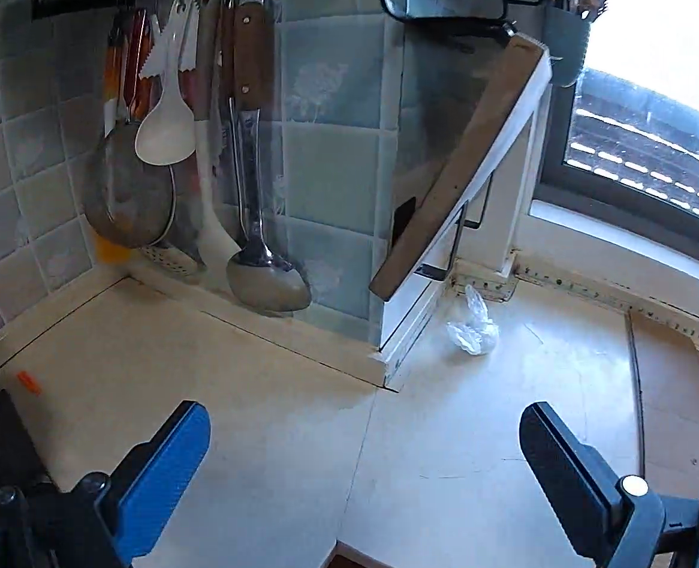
The surface at 600,85 appears at a camera distance of 20.9 in.
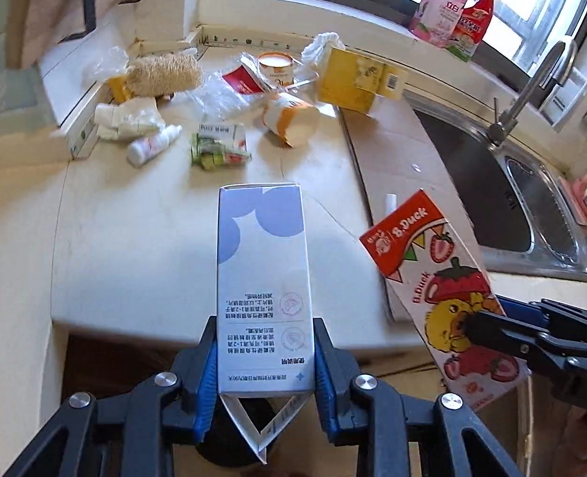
The surface at 67,351 appears at a camera distance of 8.1 in.
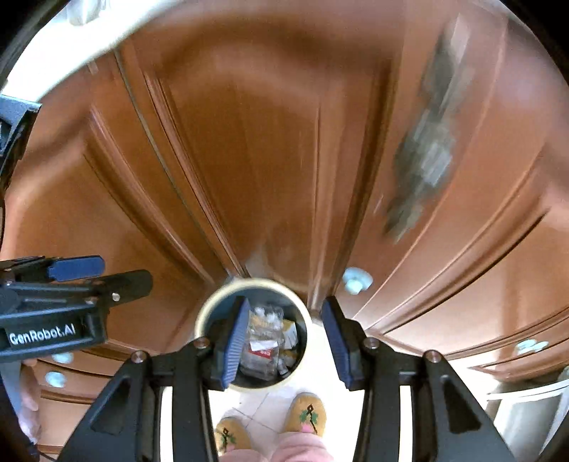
The surface at 137,99 appears at a camera distance of 6.9 in.
